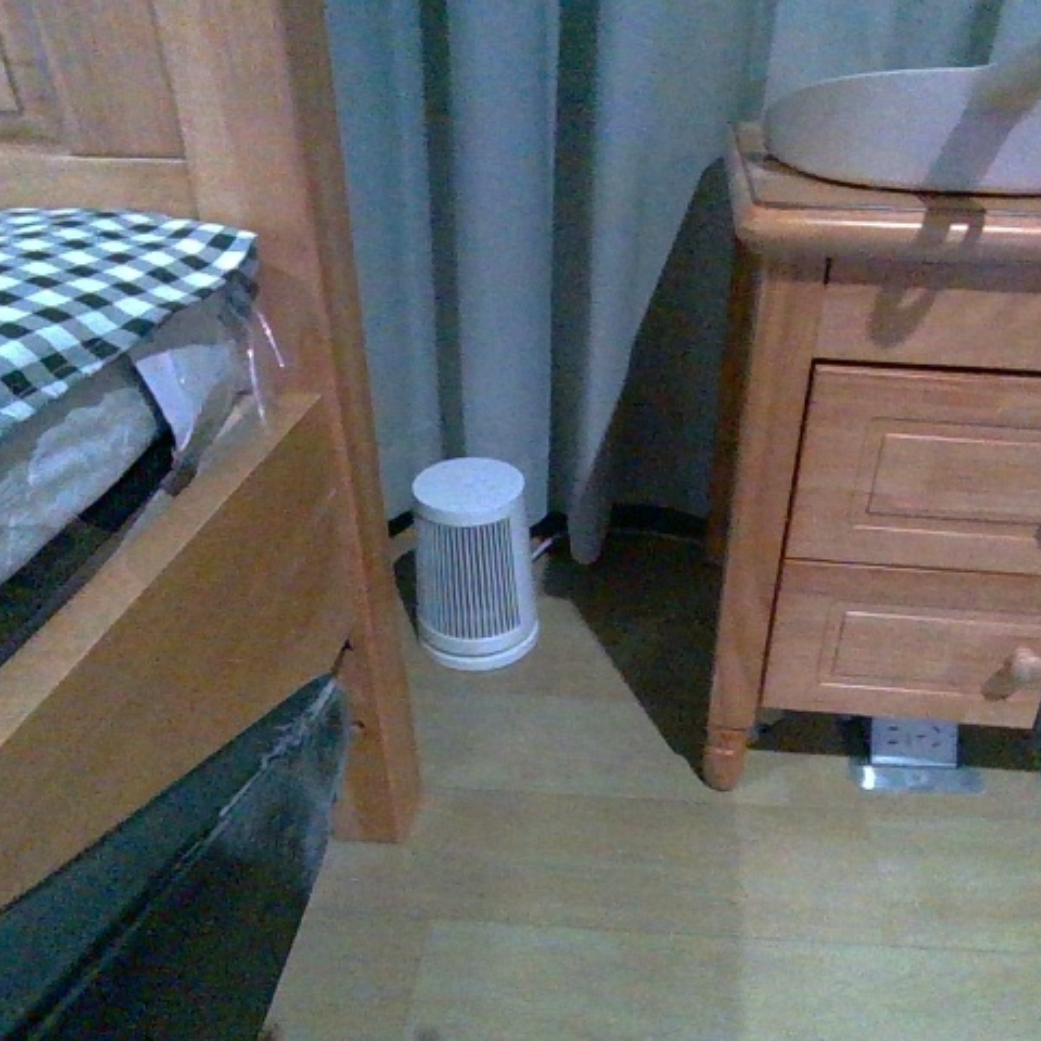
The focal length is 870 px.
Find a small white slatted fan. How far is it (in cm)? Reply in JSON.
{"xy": [476, 595], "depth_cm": 88.4}
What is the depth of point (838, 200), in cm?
51.0
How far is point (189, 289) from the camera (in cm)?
38.7
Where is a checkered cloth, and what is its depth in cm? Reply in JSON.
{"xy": [33, 293], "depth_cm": 33.6}
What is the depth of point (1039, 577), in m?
0.619
